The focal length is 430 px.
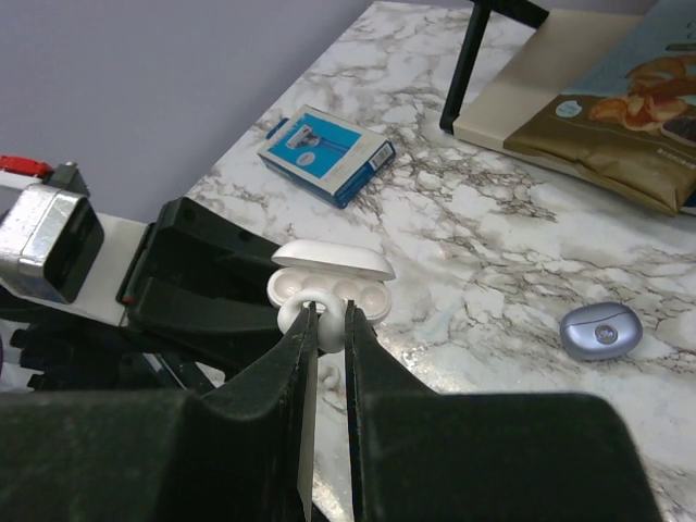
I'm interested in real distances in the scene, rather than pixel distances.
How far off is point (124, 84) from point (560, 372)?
691 millimetres

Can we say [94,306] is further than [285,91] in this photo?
No

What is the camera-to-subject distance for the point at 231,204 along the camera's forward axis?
0.675 meters

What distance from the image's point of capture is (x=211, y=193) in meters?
0.710

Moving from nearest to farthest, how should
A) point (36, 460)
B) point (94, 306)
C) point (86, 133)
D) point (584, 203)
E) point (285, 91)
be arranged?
point (36, 460), point (94, 306), point (584, 203), point (86, 133), point (285, 91)

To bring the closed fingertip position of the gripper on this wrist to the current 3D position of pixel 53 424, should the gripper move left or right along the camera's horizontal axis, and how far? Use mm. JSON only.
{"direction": "left", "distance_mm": 17}

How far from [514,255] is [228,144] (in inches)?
21.56

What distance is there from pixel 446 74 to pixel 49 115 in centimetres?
57.4

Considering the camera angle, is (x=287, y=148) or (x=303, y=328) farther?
(x=287, y=148)

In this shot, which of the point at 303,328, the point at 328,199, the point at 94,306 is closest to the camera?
the point at 303,328

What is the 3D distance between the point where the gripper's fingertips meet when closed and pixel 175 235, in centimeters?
12.2

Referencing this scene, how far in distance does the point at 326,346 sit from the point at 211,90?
0.694 m

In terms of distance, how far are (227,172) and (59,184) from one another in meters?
0.551

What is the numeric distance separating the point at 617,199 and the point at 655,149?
6.8cm

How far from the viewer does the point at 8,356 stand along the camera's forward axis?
0.984 feet

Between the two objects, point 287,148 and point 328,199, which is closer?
point 328,199

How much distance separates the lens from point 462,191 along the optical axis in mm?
521

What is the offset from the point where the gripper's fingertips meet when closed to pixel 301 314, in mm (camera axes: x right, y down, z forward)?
(-10, -3, -13)

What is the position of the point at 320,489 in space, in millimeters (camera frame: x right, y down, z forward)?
(-29, 215, 403)

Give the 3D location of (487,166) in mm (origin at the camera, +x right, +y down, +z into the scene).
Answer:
(169, -119, 527)

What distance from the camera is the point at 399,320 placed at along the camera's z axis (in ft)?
1.522

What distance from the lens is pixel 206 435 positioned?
43mm

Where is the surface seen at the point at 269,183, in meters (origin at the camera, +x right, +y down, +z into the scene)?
(-0.128, -0.125, 0.668)

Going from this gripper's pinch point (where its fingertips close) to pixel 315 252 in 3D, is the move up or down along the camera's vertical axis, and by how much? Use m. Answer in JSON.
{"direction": "up", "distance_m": 0.025}

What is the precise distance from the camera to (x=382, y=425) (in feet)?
0.131

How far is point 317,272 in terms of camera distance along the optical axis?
9.02 inches

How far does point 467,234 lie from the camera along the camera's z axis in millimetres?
488
